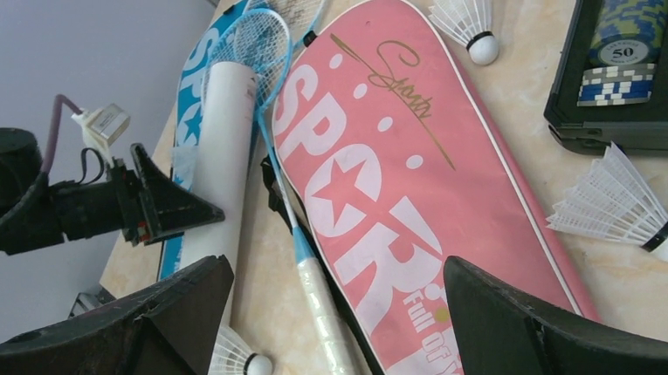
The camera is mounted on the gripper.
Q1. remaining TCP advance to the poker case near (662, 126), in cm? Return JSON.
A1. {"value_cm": 9.9}

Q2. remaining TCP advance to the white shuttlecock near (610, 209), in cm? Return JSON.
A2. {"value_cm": 7.1}

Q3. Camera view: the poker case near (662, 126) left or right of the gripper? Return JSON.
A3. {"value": "right"}

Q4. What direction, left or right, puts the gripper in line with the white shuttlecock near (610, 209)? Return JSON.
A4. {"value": "right"}

